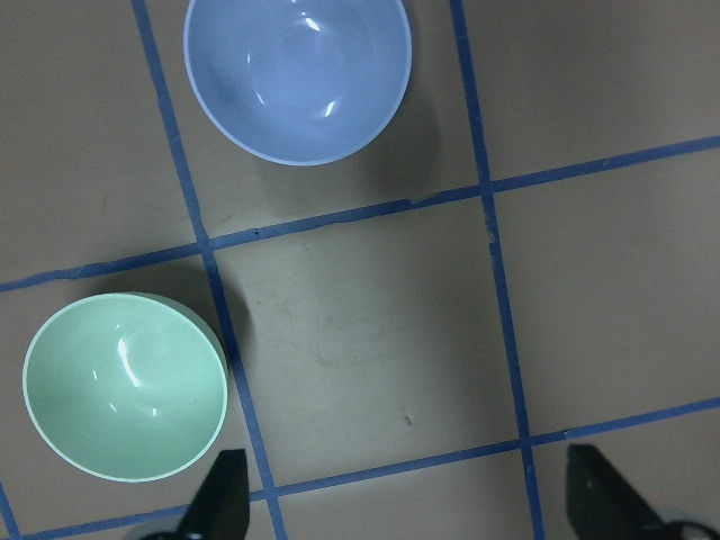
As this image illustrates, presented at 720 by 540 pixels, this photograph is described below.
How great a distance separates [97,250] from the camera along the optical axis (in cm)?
43.8

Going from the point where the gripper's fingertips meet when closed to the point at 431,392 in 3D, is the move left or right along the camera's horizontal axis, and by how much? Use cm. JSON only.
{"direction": "right", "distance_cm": 4.9}

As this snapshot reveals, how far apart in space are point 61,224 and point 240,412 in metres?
0.220

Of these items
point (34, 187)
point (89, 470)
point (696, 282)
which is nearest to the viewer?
point (89, 470)

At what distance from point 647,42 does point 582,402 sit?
31.1 centimetres

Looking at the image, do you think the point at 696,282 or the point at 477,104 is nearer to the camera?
the point at 477,104

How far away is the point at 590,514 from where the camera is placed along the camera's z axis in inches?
5.08

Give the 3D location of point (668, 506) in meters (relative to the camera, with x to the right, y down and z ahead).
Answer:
(0.294, 0.226, 0.500)

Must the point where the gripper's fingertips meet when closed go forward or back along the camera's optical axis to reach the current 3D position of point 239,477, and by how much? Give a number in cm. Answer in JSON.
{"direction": "back", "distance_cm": 2.4}

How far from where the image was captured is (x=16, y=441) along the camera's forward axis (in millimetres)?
470

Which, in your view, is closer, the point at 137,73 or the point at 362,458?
the point at 137,73

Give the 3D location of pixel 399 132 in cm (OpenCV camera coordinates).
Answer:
(3.0, -11.5, 42.7)

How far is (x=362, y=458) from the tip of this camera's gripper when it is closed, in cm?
34.1

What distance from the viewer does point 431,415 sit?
475 mm

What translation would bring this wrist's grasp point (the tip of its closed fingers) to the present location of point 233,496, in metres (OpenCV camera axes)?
(-0.045, -0.001, -0.029)

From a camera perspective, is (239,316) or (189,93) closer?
(189,93)

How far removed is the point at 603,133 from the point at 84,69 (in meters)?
0.421

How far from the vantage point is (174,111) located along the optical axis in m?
0.418

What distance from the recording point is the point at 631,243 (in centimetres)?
44.9

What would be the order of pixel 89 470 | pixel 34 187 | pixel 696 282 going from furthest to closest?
pixel 696 282
pixel 34 187
pixel 89 470

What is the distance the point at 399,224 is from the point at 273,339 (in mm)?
148

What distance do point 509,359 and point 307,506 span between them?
232 millimetres

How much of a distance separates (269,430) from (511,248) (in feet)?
0.884

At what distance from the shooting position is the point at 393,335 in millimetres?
460

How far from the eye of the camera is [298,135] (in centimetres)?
40.3

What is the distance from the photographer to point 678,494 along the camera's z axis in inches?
19.59

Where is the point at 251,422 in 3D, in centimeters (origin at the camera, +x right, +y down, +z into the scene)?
(-10.1, 13.6, 47.2)
